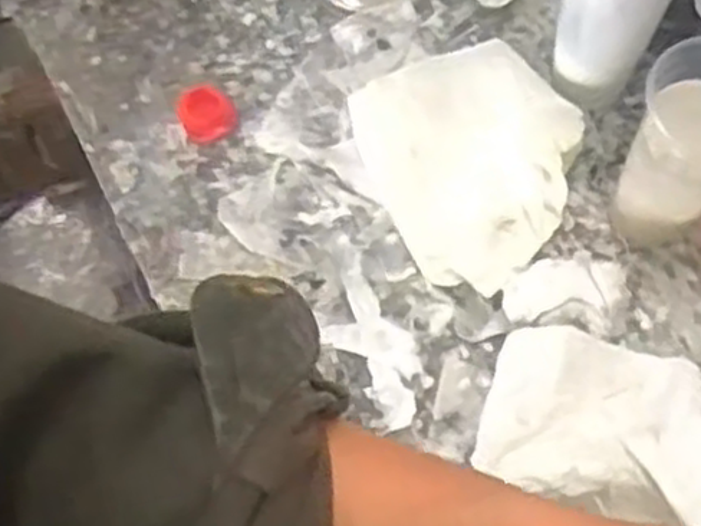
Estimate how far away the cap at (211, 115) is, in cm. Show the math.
Endpoints: (176, 115), (238, 115)
Real size ≈ 4.6 cm
Size in pixels = 238 − 176 = 62 px
Focal length ≈ 1010 px
Depth = focal length × real size / size in pixels = 1010 × 4.6 / 62 = 74.9 cm
